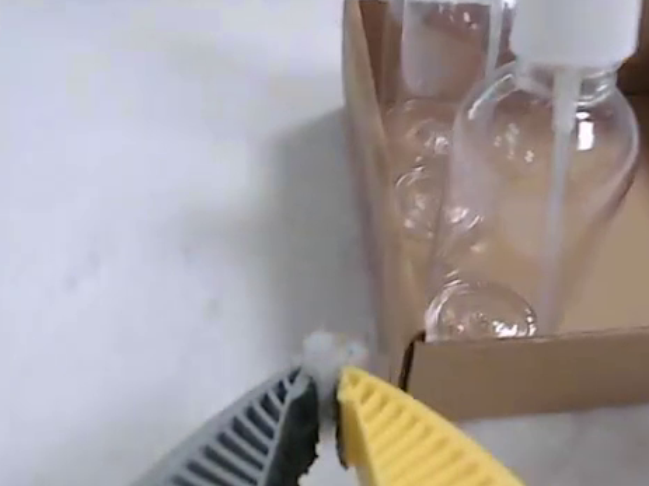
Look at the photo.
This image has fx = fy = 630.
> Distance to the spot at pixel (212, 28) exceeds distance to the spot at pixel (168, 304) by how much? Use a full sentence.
Behind the spot at pixel (168, 304), at a greater camera distance, sits the spot at pixel (212, 28), by 10.9 centimetres.
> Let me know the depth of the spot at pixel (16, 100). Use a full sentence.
The distance between the lens and the spot at pixel (16, 100) is 28.9 centimetres.
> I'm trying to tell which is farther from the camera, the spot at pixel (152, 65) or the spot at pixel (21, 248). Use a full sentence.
Comparing the spot at pixel (152, 65) with the spot at pixel (21, 248), the object at greater depth is the spot at pixel (152, 65).
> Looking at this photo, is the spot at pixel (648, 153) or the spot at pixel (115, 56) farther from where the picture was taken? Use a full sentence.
Between the spot at pixel (648, 153) and the spot at pixel (115, 56), the object deeper in the scene is the spot at pixel (115, 56).
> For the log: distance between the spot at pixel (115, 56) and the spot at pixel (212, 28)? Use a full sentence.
The spot at pixel (115, 56) and the spot at pixel (212, 28) sit about 4.9 centimetres from each other.
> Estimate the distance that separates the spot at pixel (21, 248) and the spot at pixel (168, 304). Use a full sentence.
The distance from the spot at pixel (21, 248) to the spot at pixel (168, 304) is 6.0 centimetres.
